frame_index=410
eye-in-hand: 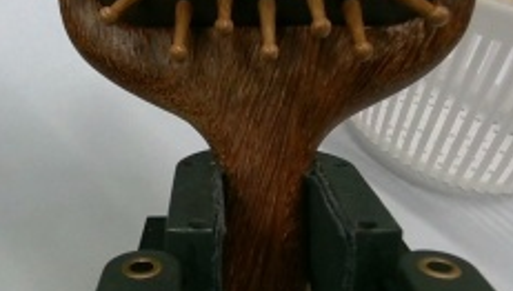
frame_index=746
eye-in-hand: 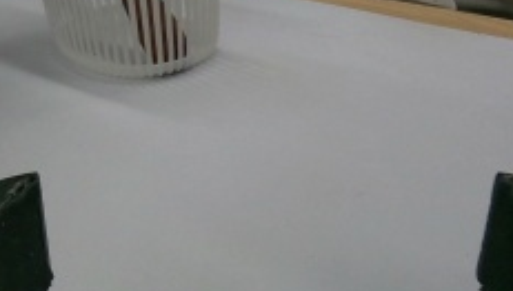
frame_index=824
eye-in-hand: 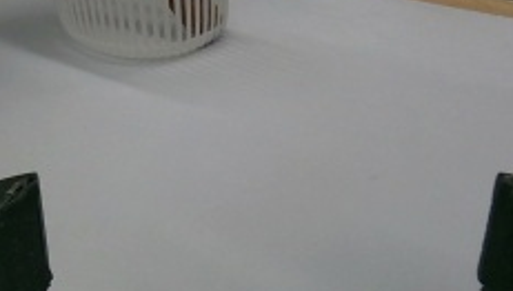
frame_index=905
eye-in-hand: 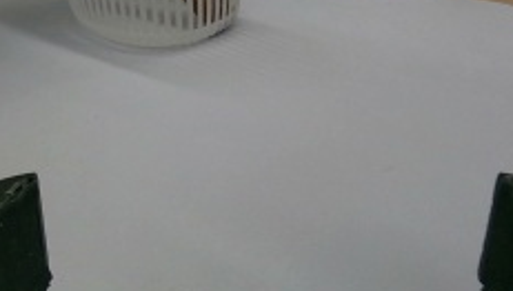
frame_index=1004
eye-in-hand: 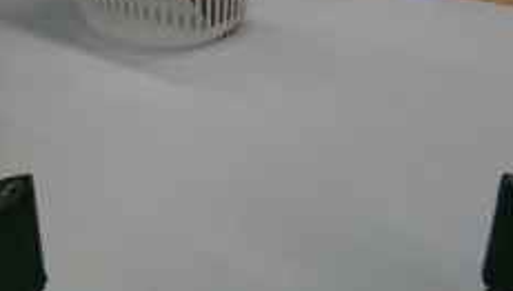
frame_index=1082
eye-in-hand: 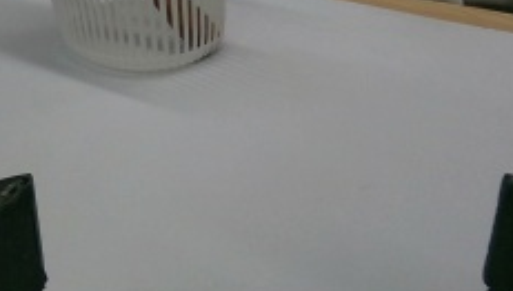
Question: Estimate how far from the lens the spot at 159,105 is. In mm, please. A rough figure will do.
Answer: 299

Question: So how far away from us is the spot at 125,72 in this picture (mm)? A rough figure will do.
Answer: 332

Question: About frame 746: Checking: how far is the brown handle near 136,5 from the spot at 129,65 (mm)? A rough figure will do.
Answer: 41

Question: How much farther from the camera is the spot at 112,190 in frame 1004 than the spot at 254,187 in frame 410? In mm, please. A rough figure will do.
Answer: 127

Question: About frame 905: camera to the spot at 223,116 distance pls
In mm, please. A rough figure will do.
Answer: 263

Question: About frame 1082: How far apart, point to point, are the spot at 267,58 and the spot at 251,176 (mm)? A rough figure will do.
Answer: 131

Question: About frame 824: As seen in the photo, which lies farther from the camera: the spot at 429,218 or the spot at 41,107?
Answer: spot at 41,107

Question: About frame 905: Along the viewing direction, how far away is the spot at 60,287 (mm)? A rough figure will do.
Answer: 174

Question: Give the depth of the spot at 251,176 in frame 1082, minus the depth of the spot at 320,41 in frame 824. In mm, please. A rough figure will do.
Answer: -105

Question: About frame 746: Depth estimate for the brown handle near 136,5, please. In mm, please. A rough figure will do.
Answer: 292

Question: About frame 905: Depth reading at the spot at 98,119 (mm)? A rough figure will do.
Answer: 259

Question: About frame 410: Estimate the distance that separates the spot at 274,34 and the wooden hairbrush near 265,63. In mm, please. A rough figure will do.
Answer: 7

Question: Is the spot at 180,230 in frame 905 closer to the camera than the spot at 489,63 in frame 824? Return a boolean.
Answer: True

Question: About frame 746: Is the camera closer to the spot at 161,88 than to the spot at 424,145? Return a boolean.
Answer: False

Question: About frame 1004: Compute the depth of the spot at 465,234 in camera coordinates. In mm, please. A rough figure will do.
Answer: 205

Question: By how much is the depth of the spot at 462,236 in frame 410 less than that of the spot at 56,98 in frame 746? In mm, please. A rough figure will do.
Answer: 81

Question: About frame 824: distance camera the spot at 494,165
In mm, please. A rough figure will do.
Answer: 245

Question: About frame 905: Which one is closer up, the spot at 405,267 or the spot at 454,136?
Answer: spot at 405,267

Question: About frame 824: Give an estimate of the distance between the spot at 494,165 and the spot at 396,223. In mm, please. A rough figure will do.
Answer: 69

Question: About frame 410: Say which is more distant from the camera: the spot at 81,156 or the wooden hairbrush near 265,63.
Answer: spot at 81,156

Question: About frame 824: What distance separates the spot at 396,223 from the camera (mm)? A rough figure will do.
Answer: 212

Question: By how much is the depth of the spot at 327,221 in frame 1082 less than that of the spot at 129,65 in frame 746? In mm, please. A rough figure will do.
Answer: 93

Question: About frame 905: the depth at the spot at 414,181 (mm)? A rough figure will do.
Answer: 227

